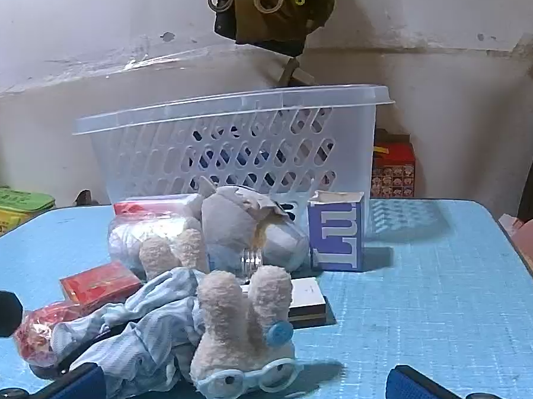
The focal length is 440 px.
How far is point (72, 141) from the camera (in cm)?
121.2
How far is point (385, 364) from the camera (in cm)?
20.9
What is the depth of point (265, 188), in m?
0.335
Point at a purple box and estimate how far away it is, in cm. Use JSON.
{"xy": [337, 236], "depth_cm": 30.0}
